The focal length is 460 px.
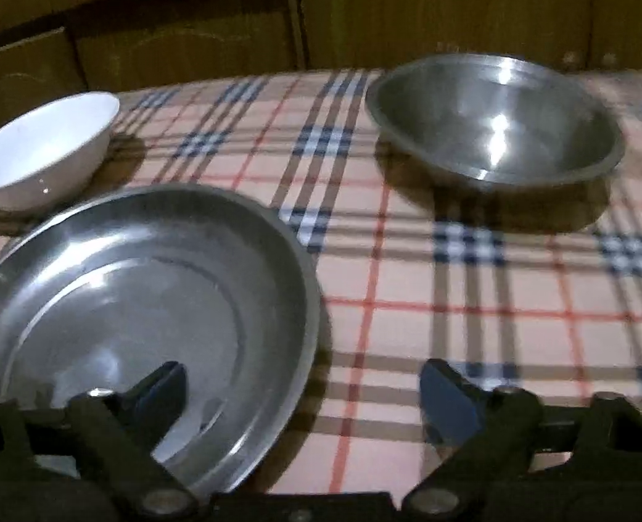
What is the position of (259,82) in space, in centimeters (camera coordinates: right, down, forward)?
(-6.1, -18.1, 43.9)

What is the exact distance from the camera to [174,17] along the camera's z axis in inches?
22.35

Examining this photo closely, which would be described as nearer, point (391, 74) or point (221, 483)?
point (221, 483)

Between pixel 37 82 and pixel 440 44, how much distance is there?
67.1cm

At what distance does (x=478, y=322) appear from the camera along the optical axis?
8.01 inches

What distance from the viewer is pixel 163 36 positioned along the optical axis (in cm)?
59.1

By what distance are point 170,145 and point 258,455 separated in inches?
11.59

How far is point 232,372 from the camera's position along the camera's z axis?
0.194m

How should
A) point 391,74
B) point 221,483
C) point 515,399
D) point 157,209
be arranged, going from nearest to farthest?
point 515,399 → point 221,483 → point 157,209 → point 391,74

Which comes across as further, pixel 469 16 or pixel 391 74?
pixel 469 16

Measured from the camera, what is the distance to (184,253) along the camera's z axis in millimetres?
242

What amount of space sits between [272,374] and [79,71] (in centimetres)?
71.0

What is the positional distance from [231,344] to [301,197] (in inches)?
4.61

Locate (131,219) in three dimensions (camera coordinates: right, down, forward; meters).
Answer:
(-0.112, -0.024, 0.256)

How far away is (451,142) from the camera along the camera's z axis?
309 millimetres

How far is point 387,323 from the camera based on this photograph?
209mm

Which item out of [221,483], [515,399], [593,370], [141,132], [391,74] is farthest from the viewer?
[141,132]

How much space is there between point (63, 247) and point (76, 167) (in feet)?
0.230

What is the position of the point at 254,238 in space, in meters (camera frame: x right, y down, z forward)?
(-0.033, -0.011, 0.226)

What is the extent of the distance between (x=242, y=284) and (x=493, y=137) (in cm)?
20.8

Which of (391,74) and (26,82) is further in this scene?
(26,82)

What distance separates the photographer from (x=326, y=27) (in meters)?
0.539

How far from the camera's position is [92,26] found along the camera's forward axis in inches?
23.34
